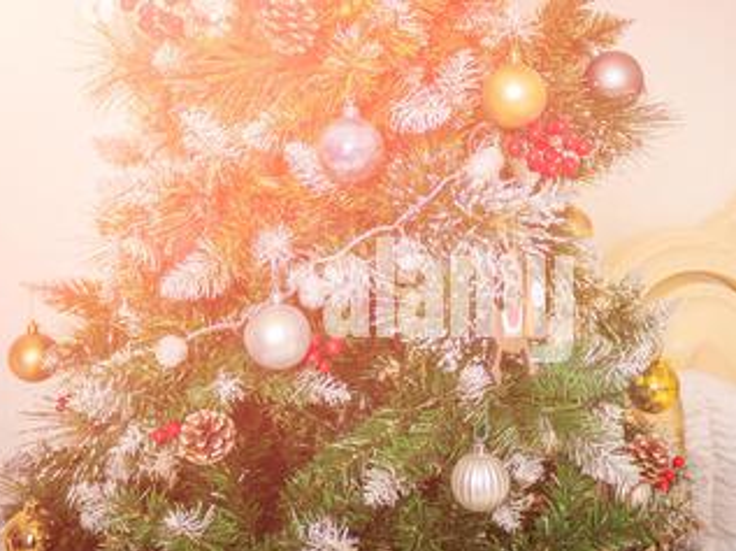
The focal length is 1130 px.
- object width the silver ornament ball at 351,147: 7.0 cm.
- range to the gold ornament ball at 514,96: 108.1 cm.
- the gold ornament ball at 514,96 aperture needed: 6.2 cm.
